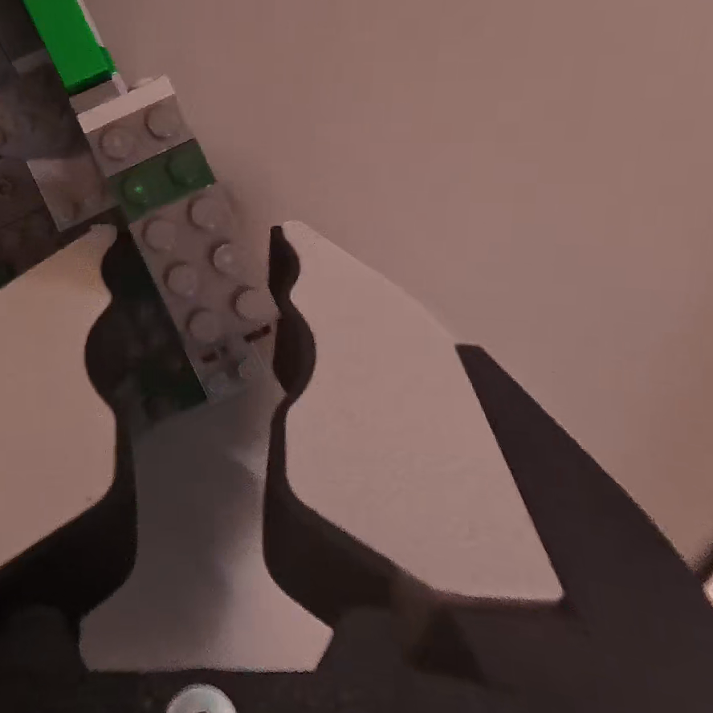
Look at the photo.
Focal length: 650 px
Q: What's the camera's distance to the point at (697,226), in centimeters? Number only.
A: 21.5
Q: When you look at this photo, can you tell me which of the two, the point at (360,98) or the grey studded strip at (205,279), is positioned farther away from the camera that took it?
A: point at (360,98)
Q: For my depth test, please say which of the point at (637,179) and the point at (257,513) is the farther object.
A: point at (637,179)
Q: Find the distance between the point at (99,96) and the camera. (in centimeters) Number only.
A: 9.2
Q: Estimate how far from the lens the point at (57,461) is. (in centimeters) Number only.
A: 7.2
